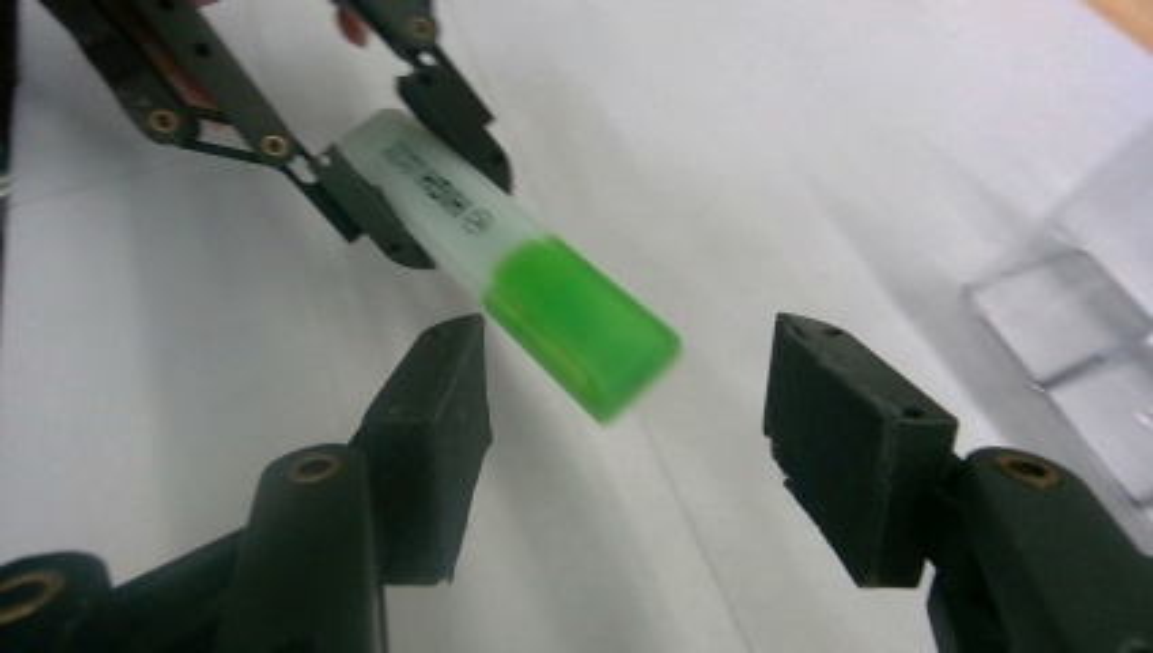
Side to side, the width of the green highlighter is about 22 mm.
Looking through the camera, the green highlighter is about 123 mm away.
